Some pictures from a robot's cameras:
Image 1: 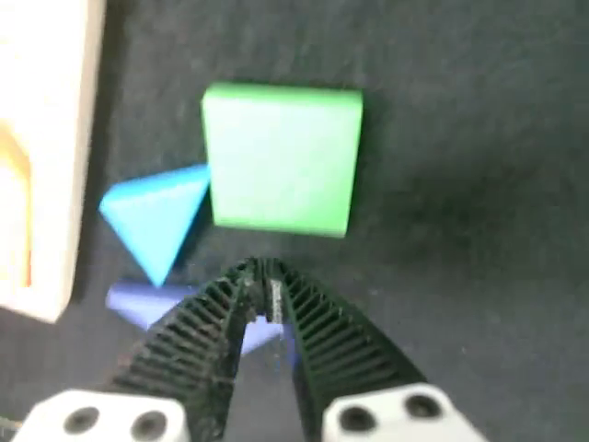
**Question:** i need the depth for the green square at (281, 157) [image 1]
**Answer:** 10.0 cm

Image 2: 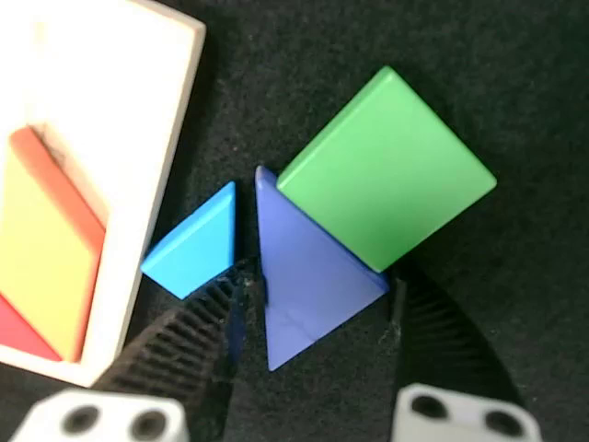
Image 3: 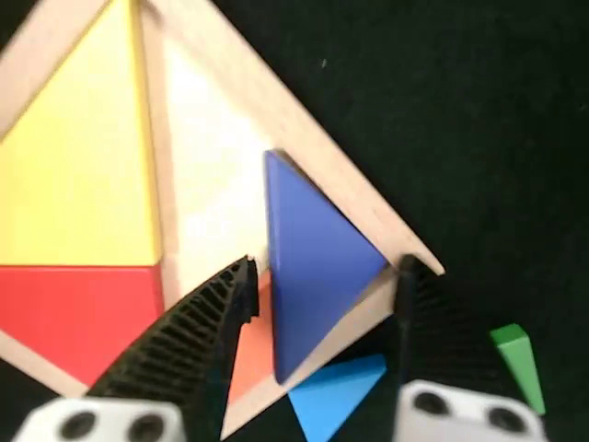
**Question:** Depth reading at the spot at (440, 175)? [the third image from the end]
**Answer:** 11.0 cm

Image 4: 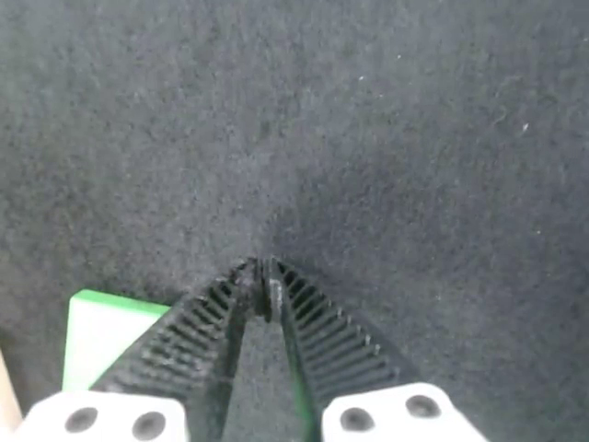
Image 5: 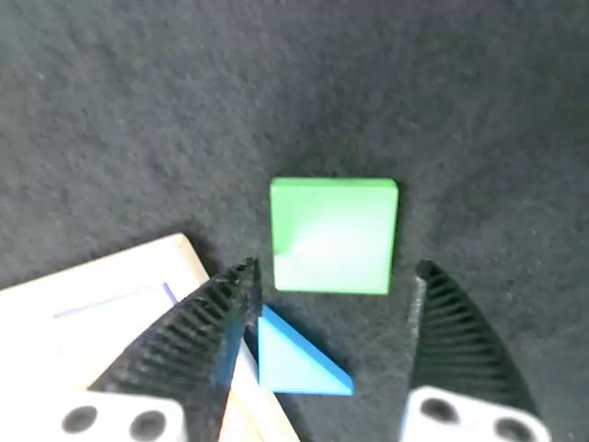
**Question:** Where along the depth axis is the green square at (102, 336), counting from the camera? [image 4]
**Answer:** 12.6 cm

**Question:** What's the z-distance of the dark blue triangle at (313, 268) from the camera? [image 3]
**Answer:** 12.6 cm

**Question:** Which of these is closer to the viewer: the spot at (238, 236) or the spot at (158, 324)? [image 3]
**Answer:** the spot at (158, 324)

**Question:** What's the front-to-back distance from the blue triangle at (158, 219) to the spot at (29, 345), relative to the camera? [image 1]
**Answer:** 4.8 cm

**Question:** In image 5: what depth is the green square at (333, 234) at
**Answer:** 12.2 cm

